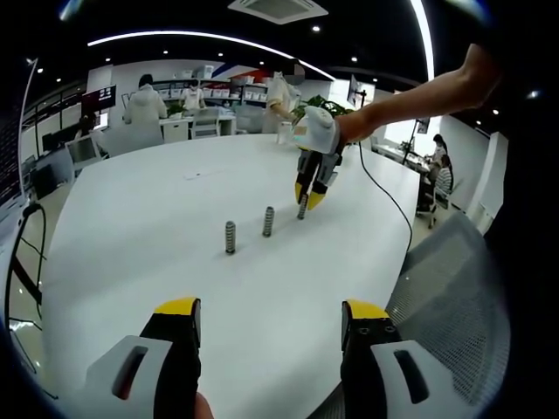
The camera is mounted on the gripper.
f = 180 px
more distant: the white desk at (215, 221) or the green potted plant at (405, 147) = green potted plant
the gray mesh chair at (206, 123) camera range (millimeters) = 2685
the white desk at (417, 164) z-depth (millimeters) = 2279
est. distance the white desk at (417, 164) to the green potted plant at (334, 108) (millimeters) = 2603
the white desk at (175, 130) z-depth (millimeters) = 2390
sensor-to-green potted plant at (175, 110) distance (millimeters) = 2697
